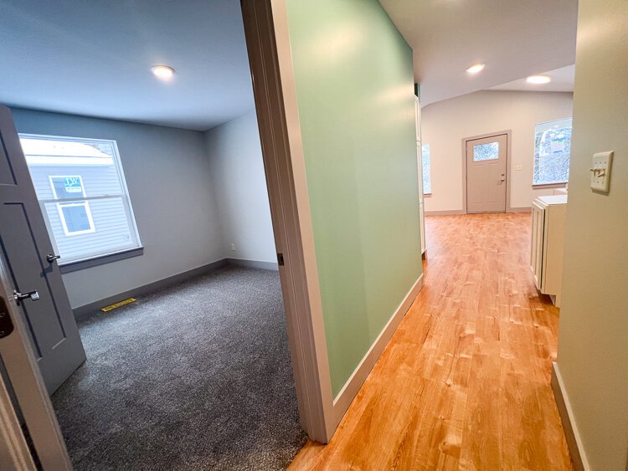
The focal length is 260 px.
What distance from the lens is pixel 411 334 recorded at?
1950 millimetres

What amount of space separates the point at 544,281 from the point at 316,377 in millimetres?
2151

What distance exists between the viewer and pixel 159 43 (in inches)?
73.4

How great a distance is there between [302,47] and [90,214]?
11.7 feet

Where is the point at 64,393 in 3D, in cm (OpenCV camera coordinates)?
(-169, 107, 173)

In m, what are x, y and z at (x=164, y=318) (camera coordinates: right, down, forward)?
(-1.63, 0.90, 2.79)

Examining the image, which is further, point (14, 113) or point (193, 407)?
point (14, 113)

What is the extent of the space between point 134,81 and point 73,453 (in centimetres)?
279

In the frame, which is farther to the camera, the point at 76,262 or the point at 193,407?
the point at 76,262

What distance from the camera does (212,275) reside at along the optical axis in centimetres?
425

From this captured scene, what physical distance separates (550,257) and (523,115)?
5616mm

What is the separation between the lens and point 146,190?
3652 mm

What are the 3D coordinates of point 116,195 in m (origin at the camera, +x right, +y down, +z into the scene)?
(-2.64, -0.54, 3.43)

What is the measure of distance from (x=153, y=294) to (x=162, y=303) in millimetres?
469

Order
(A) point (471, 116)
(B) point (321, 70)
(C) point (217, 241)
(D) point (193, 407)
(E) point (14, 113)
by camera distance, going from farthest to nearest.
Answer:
(A) point (471, 116) → (C) point (217, 241) → (E) point (14, 113) → (D) point (193, 407) → (B) point (321, 70)

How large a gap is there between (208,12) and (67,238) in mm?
3027

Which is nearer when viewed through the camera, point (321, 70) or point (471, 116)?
point (321, 70)

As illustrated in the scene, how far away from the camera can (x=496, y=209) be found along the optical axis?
21.3 feet

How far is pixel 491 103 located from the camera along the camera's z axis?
6090mm

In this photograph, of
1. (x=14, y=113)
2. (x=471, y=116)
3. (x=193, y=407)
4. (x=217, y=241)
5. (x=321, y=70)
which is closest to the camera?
(x=321, y=70)

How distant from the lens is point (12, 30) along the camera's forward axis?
1.54 metres

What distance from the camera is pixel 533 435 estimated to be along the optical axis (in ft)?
3.64

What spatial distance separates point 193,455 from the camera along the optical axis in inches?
47.1
